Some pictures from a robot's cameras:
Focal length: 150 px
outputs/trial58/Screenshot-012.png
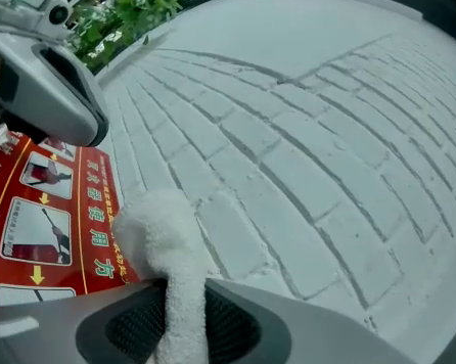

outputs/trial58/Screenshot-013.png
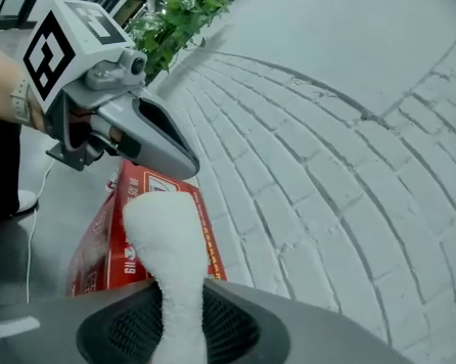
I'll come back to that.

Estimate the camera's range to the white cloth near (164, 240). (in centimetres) 8.5
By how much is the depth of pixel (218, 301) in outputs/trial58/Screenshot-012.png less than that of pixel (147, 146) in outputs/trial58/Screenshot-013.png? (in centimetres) 3.9
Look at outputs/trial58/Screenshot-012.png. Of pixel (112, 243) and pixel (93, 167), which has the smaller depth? pixel (112, 243)
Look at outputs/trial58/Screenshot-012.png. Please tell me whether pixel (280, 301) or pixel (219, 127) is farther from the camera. pixel (219, 127)
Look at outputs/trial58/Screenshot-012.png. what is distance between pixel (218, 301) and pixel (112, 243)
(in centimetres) 13.8
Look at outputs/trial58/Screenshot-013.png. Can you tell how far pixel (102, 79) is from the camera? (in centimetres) 8.2
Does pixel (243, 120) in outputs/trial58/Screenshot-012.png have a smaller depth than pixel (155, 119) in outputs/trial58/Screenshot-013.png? Nope
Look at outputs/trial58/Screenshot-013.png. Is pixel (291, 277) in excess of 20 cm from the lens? Yep
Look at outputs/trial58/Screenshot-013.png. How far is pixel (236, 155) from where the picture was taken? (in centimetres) 43.3
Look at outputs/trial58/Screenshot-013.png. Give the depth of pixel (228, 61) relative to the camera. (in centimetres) 73.6
